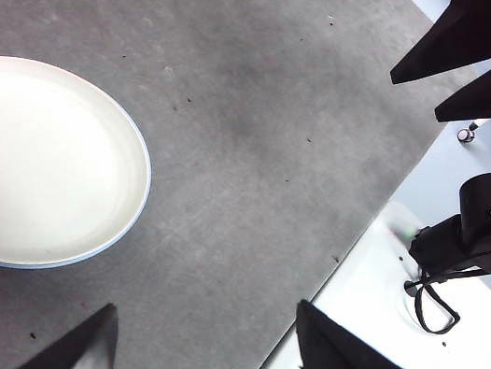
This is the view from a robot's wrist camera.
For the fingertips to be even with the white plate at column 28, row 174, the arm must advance 23.3cm.
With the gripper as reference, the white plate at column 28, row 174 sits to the left.
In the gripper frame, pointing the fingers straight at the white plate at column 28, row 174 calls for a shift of 14.9cm to the left and 2.2cm down.
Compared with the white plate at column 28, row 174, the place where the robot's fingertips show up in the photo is lower.
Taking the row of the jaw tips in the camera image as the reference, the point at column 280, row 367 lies below it.
